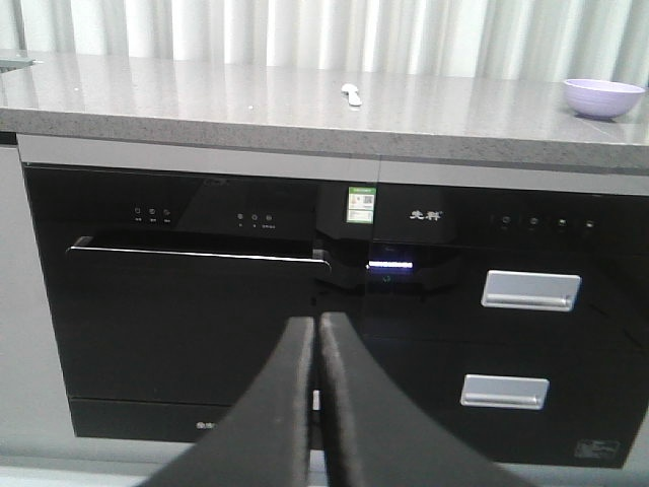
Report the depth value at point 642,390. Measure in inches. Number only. 39.7
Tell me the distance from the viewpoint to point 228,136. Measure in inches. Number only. 31.7
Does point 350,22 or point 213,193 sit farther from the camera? point 350,22
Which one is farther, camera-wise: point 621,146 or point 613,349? point 613,349
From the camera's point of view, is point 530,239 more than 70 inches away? no
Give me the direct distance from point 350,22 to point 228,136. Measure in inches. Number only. 29.0
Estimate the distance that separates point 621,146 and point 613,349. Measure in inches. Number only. 16.3
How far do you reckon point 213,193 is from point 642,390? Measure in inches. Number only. 36.4
